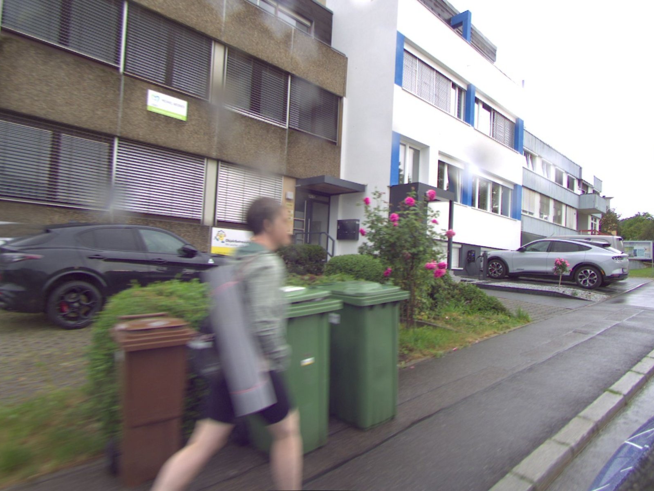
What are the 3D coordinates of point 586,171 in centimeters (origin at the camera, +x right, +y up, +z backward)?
(2456, 678, -3931)

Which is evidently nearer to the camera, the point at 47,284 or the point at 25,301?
the point at 25,301

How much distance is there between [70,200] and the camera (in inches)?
348

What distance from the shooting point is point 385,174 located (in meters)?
13.2

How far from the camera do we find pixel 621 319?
306 inches

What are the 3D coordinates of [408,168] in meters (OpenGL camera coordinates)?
(3.06, 2.77, -15.27)

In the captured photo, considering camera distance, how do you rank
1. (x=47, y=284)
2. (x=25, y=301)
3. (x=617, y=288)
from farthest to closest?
(x=617, y=288)
(x=47, y=284)
(x=25, y=301)

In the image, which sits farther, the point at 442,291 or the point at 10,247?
the point at 442,291

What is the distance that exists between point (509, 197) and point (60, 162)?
19039 millimetres

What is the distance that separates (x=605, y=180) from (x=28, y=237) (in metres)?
51.7

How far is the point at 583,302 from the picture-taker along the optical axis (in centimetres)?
1016

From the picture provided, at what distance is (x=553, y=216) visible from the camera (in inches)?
1341

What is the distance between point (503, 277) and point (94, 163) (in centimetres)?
1395

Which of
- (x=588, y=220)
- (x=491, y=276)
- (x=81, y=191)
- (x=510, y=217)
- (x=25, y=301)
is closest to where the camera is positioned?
(x=25, y=301)

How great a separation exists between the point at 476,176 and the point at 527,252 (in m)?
4.40

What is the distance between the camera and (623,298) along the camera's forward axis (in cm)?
1129

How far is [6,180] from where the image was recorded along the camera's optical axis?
7984 mm

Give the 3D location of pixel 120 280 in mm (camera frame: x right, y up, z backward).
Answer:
(-3431, -565, -6619)

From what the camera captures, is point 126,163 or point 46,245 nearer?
point 46,245

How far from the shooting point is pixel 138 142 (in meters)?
9.77

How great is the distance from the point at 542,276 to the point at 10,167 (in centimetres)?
1581

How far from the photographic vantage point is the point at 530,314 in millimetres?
7674

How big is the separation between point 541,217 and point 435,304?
28005mm
